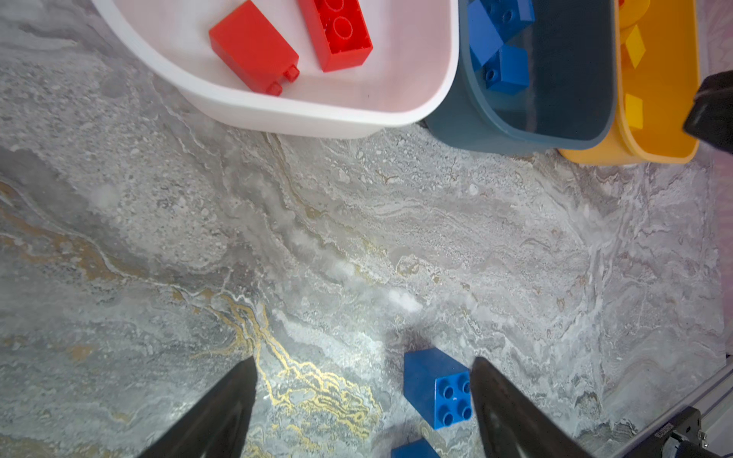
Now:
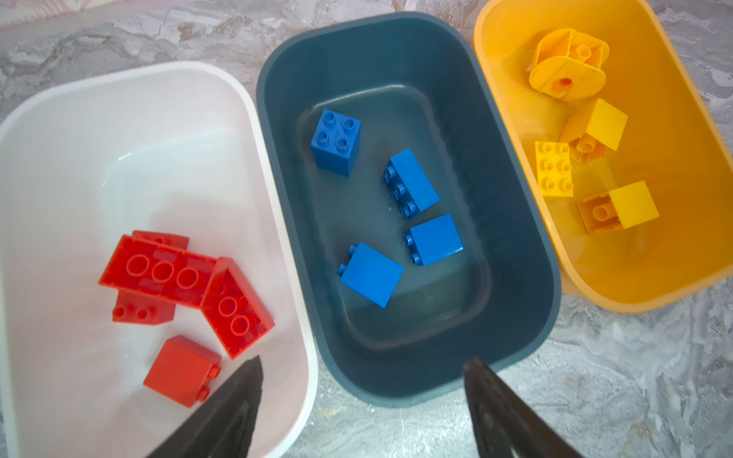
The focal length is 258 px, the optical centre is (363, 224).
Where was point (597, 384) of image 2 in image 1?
[568, 241]
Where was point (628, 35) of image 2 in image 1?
out of view
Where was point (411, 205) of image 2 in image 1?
[514, 13]
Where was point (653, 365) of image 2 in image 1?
[597, 242]
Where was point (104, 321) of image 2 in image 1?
out of view
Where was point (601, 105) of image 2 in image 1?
[635, 31]
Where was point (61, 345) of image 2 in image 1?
out of view
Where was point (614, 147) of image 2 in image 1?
[634, 65]
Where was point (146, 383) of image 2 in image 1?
[211, 31]
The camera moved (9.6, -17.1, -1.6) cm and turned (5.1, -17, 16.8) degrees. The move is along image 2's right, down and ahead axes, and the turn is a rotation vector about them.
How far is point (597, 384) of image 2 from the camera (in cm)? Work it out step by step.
In image 1: (568, 241)
Lens distortion: small, but non-square pixels can throw off triangulation
Estimated depth: about 22.5 cm
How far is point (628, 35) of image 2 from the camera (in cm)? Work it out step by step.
In image 1: out of view, so can't triangulate
Estimated depth: about 22.7 cm
